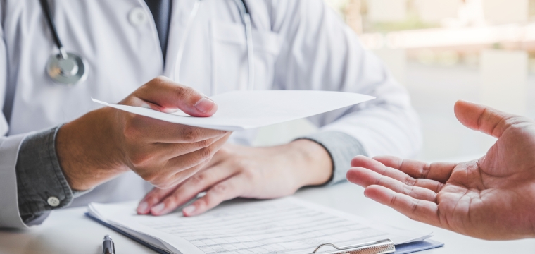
| the stethoscope chest piece grasp width (millimeters) | 45 |
| the stethoscope chest piece observed depth (millimeters) | 792 |
